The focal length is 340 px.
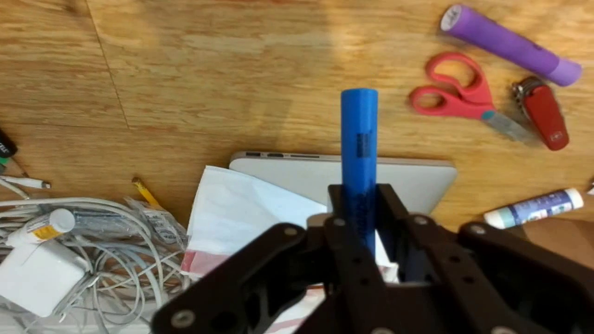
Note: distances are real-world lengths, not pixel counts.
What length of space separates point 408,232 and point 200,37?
18.5cm

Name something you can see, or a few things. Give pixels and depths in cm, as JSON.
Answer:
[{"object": "glue stick", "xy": [536, 208], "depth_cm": 37.7}, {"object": "red pocket knife", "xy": [547, 115], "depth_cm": 27.3}, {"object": "blue marker", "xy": [359, 130], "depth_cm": 15.7}, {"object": "silver laptop", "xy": [412, 178], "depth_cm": 32.6}, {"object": "purple marker", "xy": [510, 44], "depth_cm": 22.4}]

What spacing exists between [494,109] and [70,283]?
1.480ft

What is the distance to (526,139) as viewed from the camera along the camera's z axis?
307 mm

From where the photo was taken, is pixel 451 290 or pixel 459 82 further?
pixel 459 82

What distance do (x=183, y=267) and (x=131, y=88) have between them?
7.30 inches

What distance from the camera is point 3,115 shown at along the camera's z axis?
26.5 cm

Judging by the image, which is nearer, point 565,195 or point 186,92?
point 186,92

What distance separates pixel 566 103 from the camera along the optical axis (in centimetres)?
28.4

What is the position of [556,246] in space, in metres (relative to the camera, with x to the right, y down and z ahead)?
(0.288, 0.086, 0.382)

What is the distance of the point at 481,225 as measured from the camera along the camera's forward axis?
12.1 centimetres

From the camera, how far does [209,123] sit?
0.282 metres

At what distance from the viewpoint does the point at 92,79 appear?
0.805 feet

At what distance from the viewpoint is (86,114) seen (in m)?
0.268

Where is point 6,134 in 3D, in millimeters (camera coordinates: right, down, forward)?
(-239, -29, 279)

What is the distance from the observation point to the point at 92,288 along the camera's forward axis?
0.398m

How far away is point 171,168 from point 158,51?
4.69 inches

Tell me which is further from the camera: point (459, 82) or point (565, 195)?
point (565, 195)
